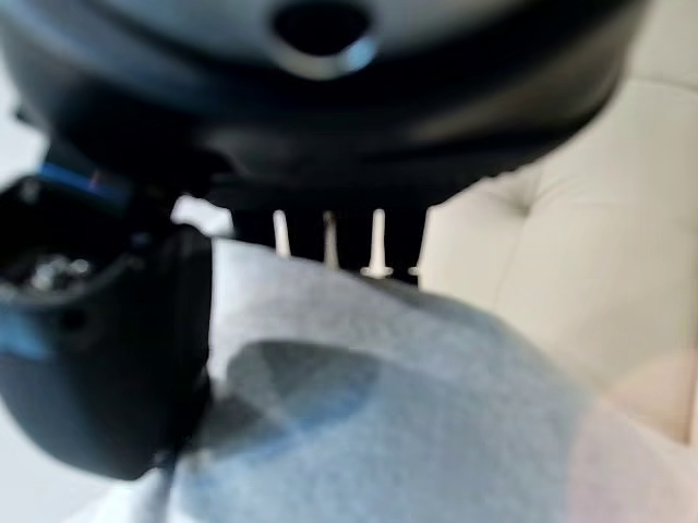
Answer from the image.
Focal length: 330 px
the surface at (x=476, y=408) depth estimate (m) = 0.106
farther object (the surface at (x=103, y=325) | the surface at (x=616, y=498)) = surface at (x=616, y=498)
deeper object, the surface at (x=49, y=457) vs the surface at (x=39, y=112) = surface at (x=49, y=457)
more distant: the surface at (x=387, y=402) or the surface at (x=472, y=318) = surface at (x=472, y=318)
